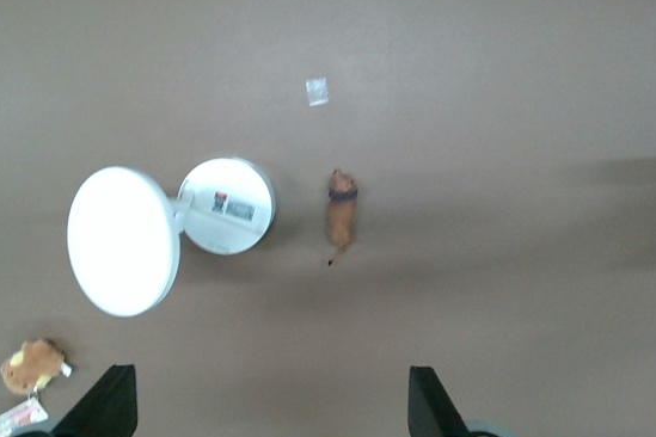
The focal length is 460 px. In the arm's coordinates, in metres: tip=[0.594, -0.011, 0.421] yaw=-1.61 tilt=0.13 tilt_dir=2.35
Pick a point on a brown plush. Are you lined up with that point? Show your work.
Brown plush: pixel (343, 190)
Going straight down, the gripper lands at: (325, 190)
Gap right in the image: about 0.023 m
Gap up in the image: about 0.010 m
Image right, in the arm's axes = (cos(yaw), sin(yaw)) = (cos(-1.61), sin(-1.61)) = (-0.039, -0.999)
Image up, in the arm's axes = (-sin(yaw), cos(yaw)) = (0.999, -0.039)
Move = gap right * image right + gap up * image up = 0.023 * (-0.039, -0.999) + 0.010 * (0.999, -0.039) = (0.009, -0.023) m
Goal = tip + move = (0.594, -0.011) + (0.009, -0.023) = (0.603, -0.034) m
Distance to move = sqrt(0.009^2 + (-0.023)^2) = 0.025 m
Lined up (within 0.02 m)? 0.025 >= 0.02, so no
